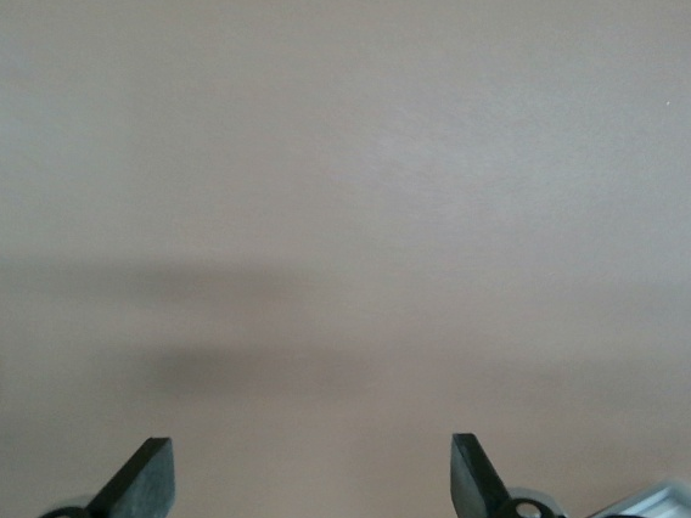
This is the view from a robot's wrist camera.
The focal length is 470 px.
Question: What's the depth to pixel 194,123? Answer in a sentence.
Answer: The camera depth at pixel 194,123 is 14.2 inches.

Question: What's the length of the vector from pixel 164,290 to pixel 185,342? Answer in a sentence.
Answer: The actual distance between pixel 164,290 and pixel 185,342 is close to 1.8 inches.

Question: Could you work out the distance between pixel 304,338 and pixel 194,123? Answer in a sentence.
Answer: Taking depth into account, pixel 304,338 and pixel 194,123 are 7.5 inches apart.

